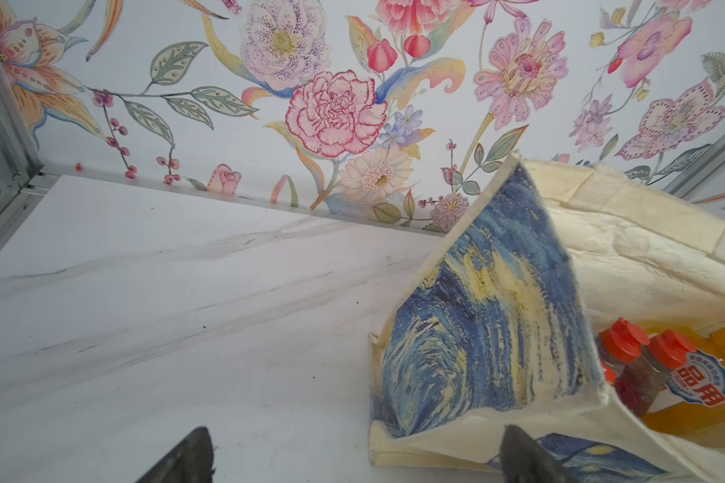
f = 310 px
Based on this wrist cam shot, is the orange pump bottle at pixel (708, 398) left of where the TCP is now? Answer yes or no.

No

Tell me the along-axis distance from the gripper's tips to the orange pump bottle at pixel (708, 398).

5.9 inches

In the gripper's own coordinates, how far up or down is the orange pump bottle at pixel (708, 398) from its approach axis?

Down: 5.9 inches

